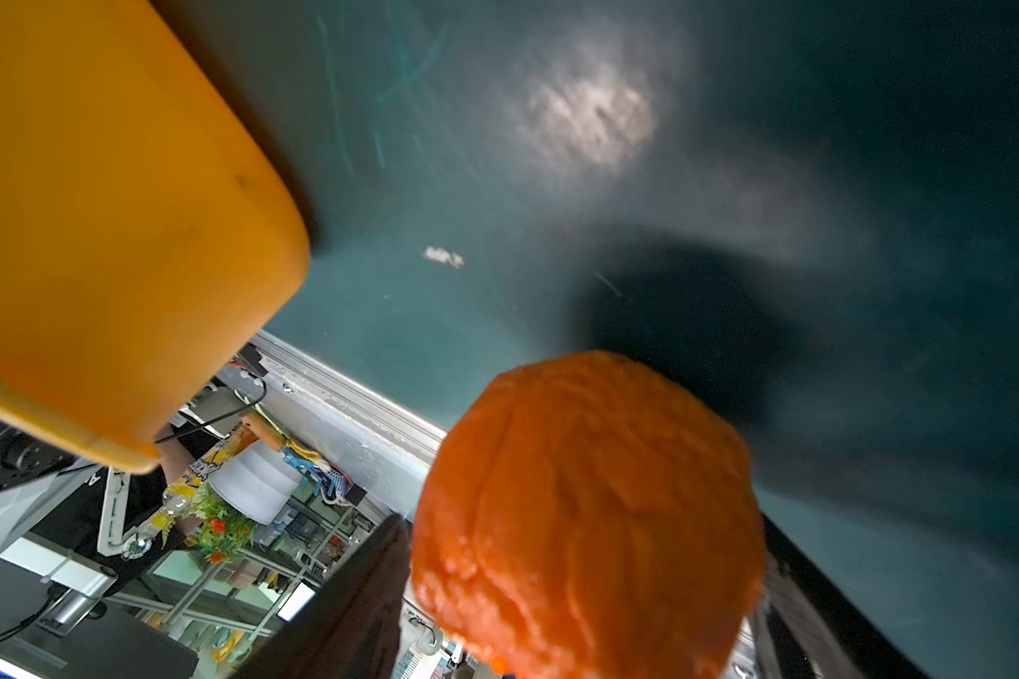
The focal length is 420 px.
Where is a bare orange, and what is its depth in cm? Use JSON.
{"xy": [586, 524], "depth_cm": 6.2}
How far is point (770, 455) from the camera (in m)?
0.094
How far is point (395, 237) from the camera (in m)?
0.111
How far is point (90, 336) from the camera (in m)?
0.082
